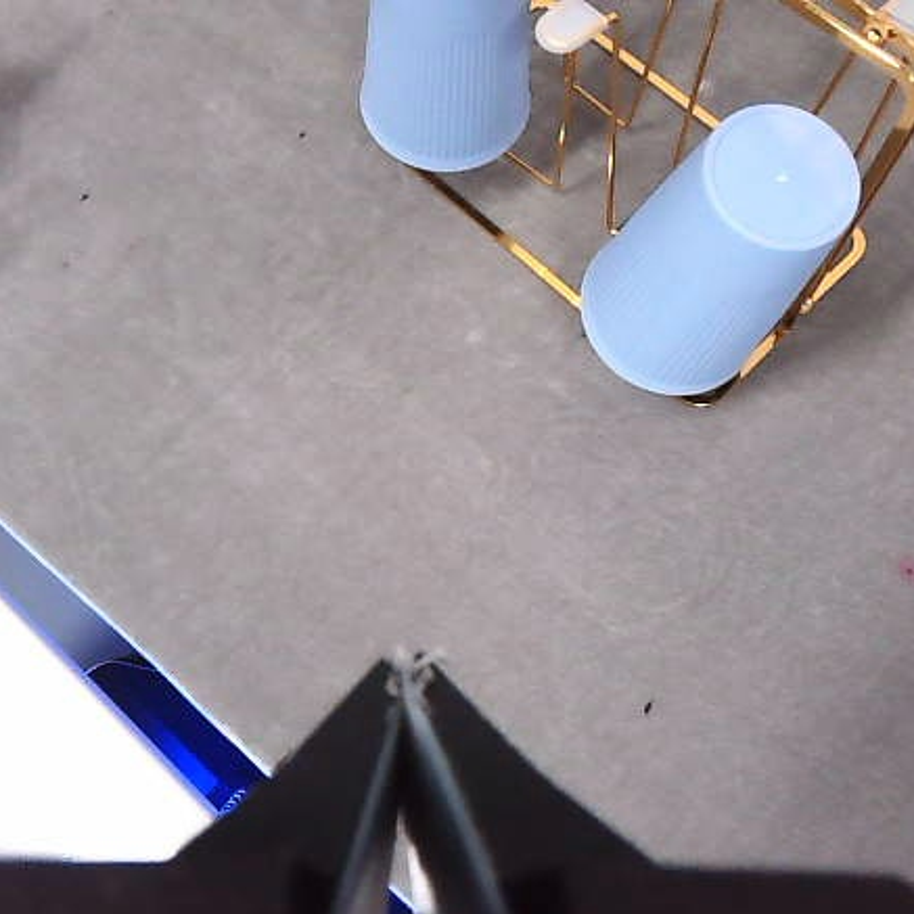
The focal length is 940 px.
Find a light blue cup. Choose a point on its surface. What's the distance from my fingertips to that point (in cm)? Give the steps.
Where the fingertips would meet: at (421, 725), depth: about 12.3 cm
Light blue cup: at (716, 256), depth: about 33.0 cm
Ahead = object depth - fingertip depth = 33.0 - 12.3 = 20.7 cm
Right of the fingertips: about 10.5 cm
Down from the fingertips: about -11.5 cm
Straight-line distance = sqrt(ahead^2 + right^2 + down^2) = sqrt(20.7^2 + 10.5^2 + (-11.5)^2) = 25.9 cm
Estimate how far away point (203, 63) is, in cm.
53.1
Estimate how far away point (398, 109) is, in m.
0.443
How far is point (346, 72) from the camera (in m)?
0.524
